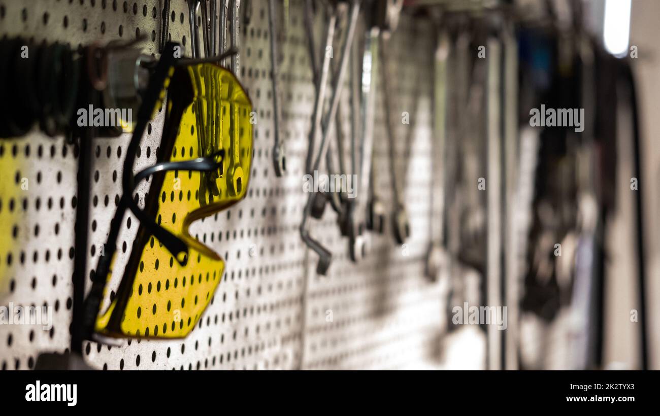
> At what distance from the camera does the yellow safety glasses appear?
54.2cm
